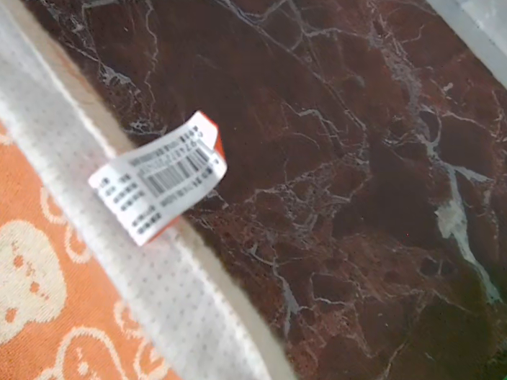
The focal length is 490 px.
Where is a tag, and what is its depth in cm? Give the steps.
Pixel: (157, 187)
Edge pixels: (113, 214), (217, 129)
Apparent span = sqrt((217 - 113)^2 + (214 - 129)^2) = 134 px
Real span: about 2.9 cm
Depth = focal length * real span / apparent span = 490 * 2.9 / 134 = 10.6 cm
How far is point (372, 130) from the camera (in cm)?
32.8
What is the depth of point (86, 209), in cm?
10.5
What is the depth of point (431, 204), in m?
0.317
